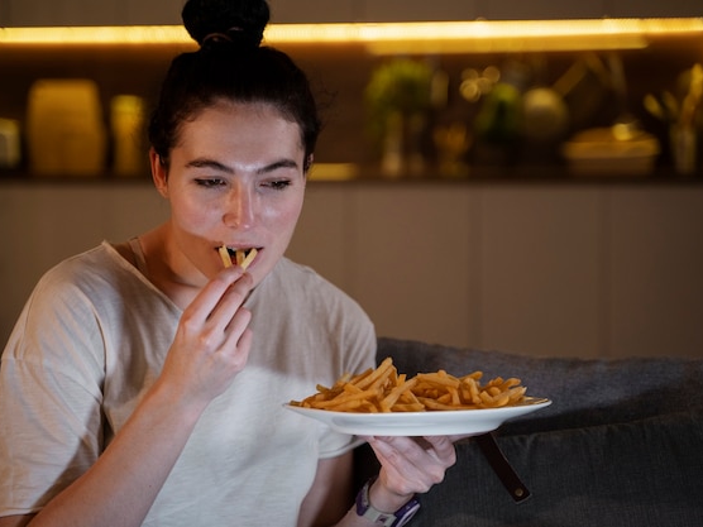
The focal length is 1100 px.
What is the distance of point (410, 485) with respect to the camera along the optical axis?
154cm

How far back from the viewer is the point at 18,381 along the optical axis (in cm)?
146

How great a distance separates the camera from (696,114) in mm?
5083

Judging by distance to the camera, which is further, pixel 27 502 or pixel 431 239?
pixel 431 239

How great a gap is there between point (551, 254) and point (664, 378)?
9.99ft

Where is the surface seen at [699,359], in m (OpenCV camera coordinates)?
(0.59, 0.16, 1.89)

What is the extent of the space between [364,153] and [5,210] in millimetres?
1761

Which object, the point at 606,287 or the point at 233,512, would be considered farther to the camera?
the point at 606,287

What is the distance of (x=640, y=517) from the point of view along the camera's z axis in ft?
5.54

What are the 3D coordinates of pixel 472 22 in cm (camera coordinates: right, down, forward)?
(56, -112, 510)

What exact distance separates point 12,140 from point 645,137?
304 cm

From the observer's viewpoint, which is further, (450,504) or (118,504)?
(450,504)

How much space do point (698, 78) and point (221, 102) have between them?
4.03 m

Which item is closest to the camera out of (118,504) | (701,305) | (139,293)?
(118,504)

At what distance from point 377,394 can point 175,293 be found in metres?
0.45

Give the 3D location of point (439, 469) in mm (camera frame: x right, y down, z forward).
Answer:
(120, 282, 1508)

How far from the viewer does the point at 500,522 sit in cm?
171

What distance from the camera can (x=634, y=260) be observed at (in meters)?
4.87

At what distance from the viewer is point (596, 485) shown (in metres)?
1.72

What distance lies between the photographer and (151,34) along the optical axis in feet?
17.4

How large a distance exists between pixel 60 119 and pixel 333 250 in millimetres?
1498

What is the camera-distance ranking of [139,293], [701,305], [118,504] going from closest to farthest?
[118,504] < [139,293] < [701,305]

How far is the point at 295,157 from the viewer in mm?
1617
